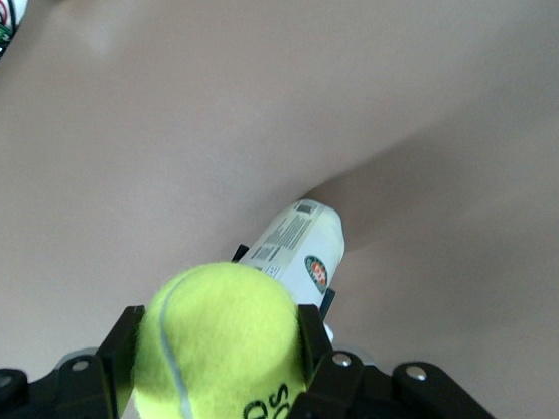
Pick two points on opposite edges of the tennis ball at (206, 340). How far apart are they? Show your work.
Real size ≈ 5.3 cm
Edges: (137, 340), (299, 340)
Size in pixels = 299 - 137 = 162 px
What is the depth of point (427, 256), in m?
0.35
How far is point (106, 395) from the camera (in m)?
0.09
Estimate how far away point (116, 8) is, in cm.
38.2
